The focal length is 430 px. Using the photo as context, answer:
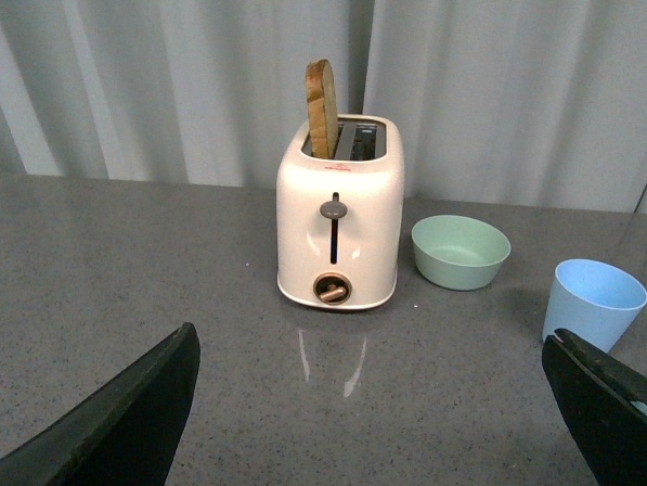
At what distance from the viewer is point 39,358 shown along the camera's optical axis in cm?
41.2

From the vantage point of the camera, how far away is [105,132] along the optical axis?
72.4 cm

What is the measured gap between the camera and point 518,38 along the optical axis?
1.945ft

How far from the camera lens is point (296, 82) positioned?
646 millimetres

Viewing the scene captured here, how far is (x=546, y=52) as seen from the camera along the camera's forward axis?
60.8 cm

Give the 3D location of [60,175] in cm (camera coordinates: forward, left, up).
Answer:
(80.8, 49.1, 12.6)

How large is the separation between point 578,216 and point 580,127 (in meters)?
0.144

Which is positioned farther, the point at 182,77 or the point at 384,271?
the point at 182,77

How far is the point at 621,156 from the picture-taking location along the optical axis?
2.192 ft

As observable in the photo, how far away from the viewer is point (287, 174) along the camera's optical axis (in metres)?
0.403

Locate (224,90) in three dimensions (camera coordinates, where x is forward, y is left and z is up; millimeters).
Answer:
(673, 152, 235)

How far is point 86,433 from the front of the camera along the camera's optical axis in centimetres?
6.6

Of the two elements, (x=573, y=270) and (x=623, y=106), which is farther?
(x=623, y=106)

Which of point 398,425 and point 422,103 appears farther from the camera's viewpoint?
point 422,103

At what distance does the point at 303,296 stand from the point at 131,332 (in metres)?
0.181

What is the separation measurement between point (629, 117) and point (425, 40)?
32.8cm

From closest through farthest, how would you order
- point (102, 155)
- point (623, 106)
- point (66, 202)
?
point (623, 106), point (66, 202), point (102, 155)

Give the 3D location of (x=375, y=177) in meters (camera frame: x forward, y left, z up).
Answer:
(0.394, -0.047, 0.060)

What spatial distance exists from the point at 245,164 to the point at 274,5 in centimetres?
25.3

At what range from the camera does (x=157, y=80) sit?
69.1cm

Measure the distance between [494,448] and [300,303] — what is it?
0.790 ft

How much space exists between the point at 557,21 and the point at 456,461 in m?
0.579

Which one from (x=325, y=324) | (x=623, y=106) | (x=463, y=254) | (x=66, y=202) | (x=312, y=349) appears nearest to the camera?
(x=312, y=349)
